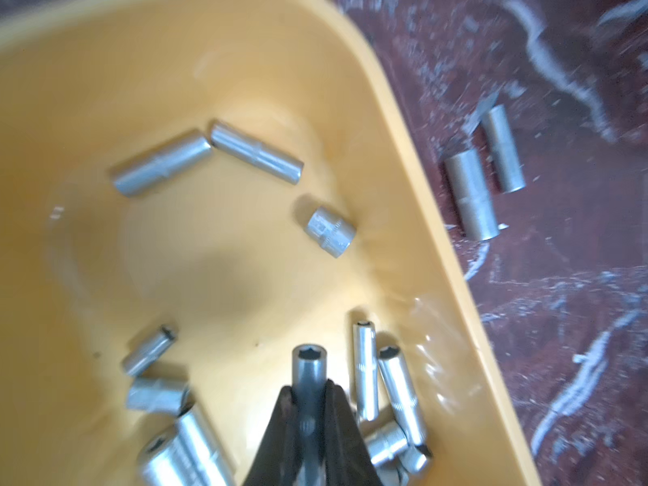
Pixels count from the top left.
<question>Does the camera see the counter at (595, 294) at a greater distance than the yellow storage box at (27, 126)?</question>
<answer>Yes</answer>
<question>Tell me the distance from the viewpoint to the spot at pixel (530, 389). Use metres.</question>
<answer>About 0.185 metres</answer>
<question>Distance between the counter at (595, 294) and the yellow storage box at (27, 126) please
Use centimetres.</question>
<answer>About 31.3 centimetres</answer>
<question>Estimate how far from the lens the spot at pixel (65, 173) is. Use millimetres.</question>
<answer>About 117 millimetres</answer>
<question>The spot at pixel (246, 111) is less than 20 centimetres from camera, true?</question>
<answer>Yes</answer>
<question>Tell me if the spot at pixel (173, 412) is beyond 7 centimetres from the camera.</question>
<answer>Yes</answer>
